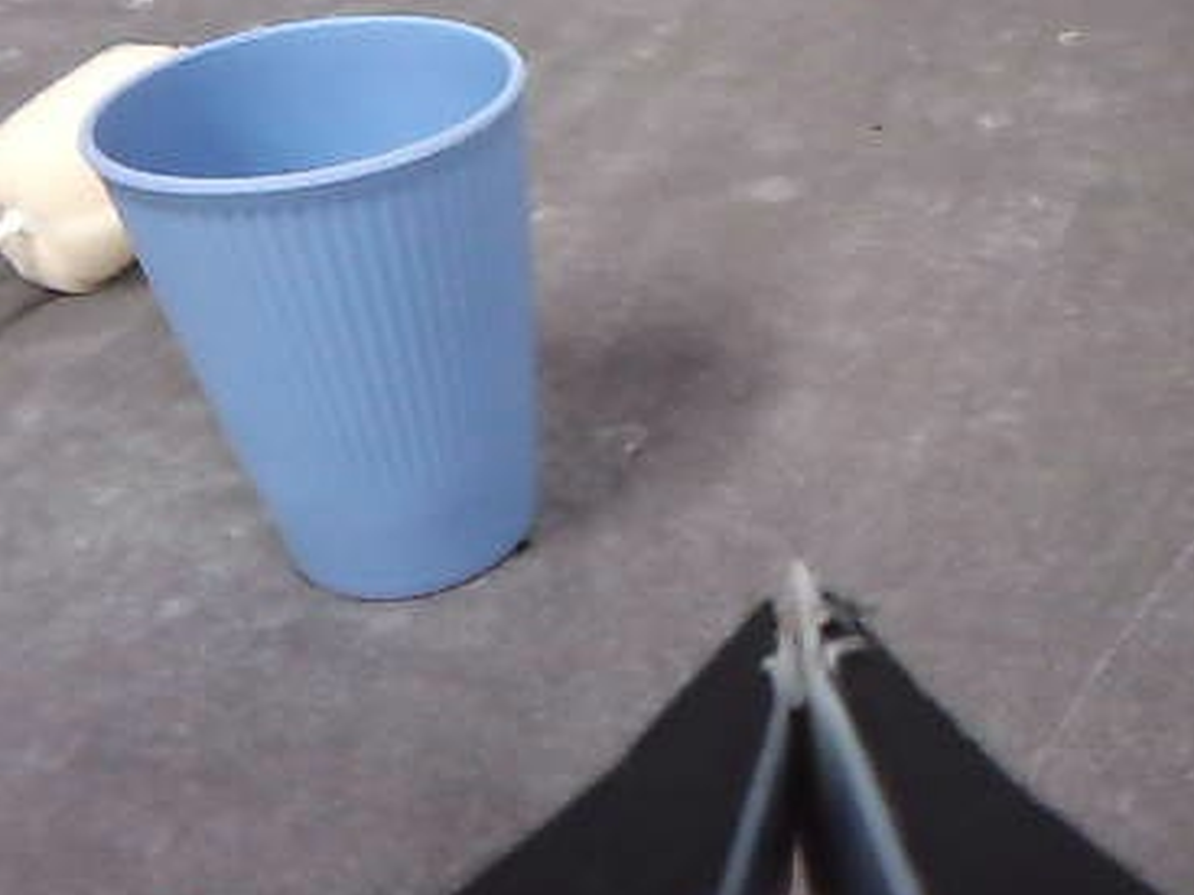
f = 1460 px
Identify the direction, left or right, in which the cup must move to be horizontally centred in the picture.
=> Right
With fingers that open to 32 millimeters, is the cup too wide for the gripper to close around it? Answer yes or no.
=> Yes
